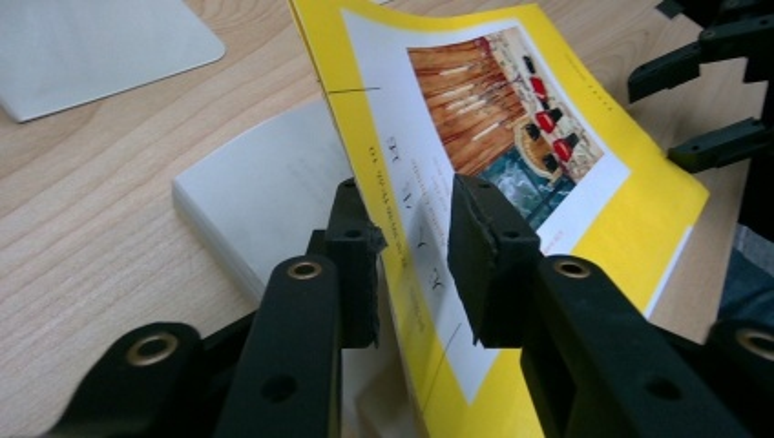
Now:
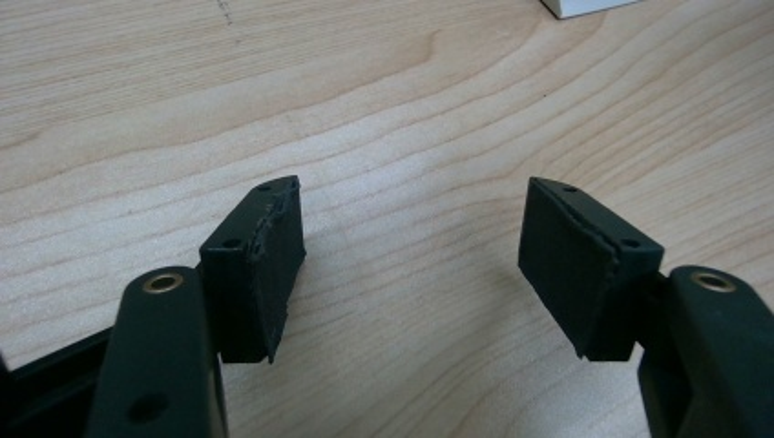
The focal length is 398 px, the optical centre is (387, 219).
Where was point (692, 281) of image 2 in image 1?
on the gripper
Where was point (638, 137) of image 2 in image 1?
[98, 269]
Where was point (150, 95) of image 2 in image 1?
out of view
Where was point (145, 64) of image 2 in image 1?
out of view
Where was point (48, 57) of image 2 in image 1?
out of view
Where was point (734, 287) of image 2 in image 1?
on the gripper
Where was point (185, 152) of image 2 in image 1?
out of view
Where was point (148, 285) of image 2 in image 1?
on the gripper
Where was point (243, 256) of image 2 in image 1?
on the gripper
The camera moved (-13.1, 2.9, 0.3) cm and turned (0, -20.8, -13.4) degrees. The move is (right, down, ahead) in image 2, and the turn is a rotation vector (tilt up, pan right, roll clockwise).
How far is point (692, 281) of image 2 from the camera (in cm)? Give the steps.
In image 1: it moves with the camera, so can't triangulate
Depth ≈ 6.5 cm
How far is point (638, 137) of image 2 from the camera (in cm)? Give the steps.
In image 1: (98, 269)
Lens distortion: small
With the camera's turn undone = (98, 269) rotated by (0, 20.8, 13.4) degrees = (275, 219)
Parallax in x = 275 - 638 = -363 px
Pixels from centre = 275 - 387 = -112 px
Depth = (focal length × move right - pixels from centre × move ahead) / parallax = (398 × (-13.1) - (-112) × 0.3) / (-363) = (-5213.8 - (-33.6)) / (-363) = -5180.2 / (-363) = 14.3 cm
